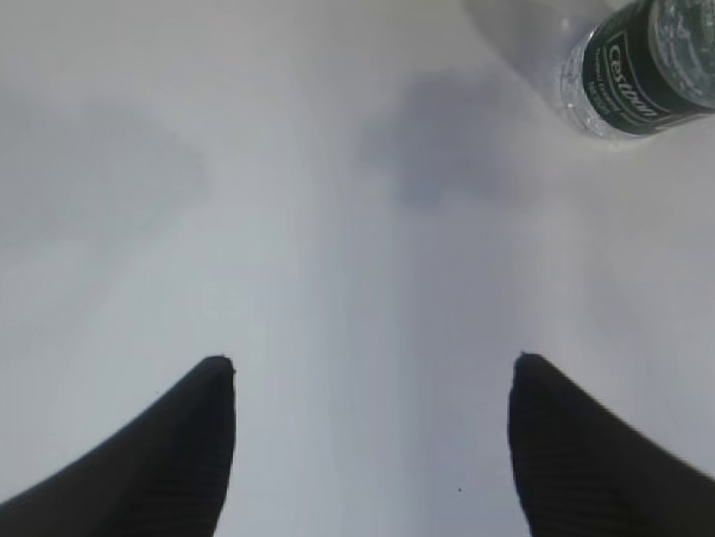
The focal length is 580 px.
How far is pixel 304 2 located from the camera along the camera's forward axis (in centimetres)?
27.4

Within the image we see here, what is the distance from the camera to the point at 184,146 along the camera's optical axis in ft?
0.890

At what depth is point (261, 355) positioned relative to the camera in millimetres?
279

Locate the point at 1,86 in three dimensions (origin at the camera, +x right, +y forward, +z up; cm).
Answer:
(-15.9, 26.2, 8.2)

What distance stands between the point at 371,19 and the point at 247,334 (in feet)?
0.531

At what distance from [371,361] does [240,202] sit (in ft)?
0.323

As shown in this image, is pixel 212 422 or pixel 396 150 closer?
pixel 212 422

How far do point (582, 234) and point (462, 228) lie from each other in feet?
0.202

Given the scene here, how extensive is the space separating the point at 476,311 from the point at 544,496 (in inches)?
7.42

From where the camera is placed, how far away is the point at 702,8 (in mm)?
189

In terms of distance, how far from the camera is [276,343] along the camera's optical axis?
279 mm

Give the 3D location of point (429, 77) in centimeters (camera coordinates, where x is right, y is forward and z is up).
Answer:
(3.5, 28.2, 9.3)

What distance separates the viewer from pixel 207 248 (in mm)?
274

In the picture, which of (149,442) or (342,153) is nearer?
(149,442)

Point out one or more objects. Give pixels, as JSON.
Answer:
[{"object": "water bottle", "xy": [659, 61]}]

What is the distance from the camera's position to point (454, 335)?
28.8cm

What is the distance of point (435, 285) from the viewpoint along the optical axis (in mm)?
286
